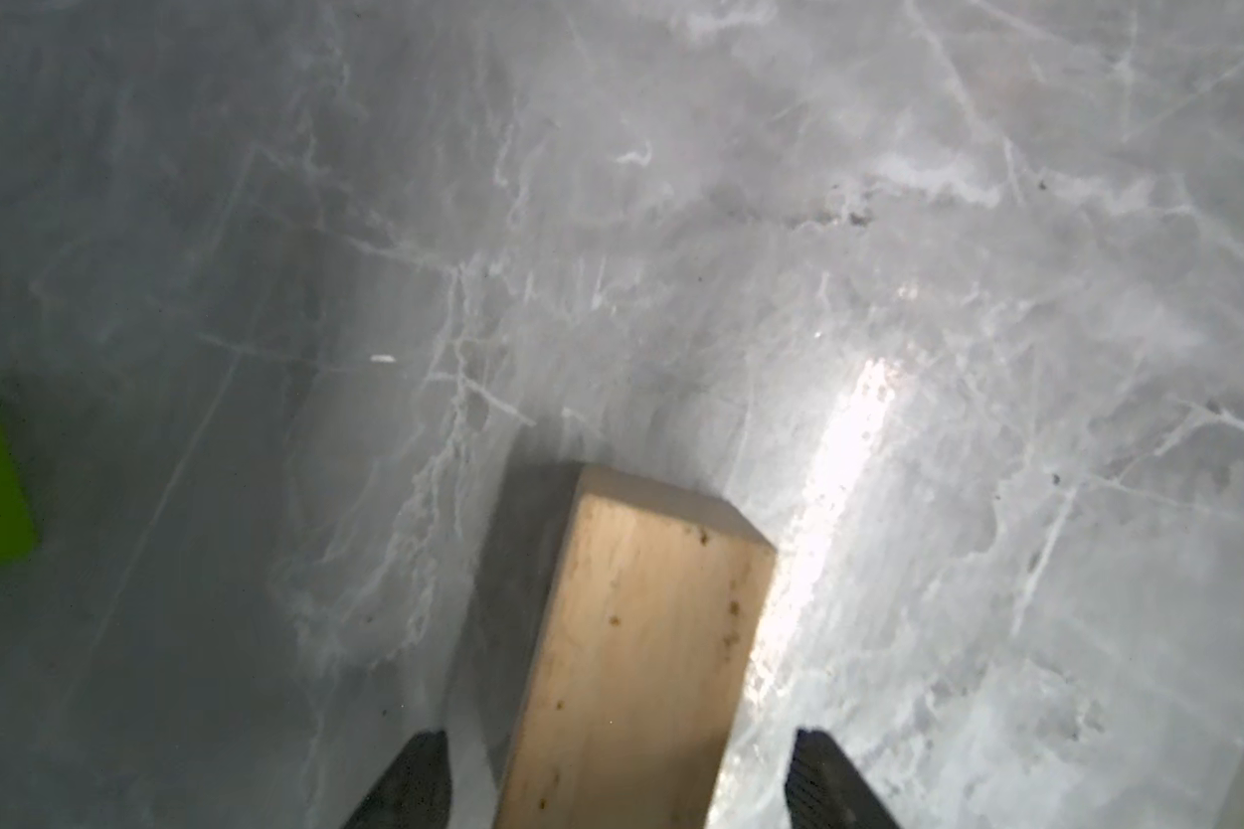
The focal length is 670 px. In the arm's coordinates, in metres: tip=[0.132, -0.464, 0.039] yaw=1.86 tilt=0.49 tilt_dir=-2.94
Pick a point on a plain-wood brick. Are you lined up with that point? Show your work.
Plain-wood brick: pixel (630, 718)
Spot straight below the gripper: (645, 761)
Offset right in the picture ~ -0.003 m
Offset up in the picture ~ 0.009 m
Picture right, in the arm's axes = (cos(yaw), sin(yaw)) = (cos(1.86), sin(1.86)) = (-0.285, 0.958)
Picture up, in the arm's axes = (-sin(yaw), cos(yaw)) = (-0.958, -0.285)
Move = offset right * picture right + offset up * picture up = -0.003 * (-0.285, 0.958) + 0.009 * (-0.958, -0.285) = (-0.008, -0.005) m
Goal = tip + move = (0.132, -0.464) + (-0.008, -0.005) = (0.124, -0.469) m
Distance to move = sqrt((-0.008)**2 + (-0.005)**2) = 0.009 m
Lined up (within 0.02 m)? 0.009 < 0.02, so yes
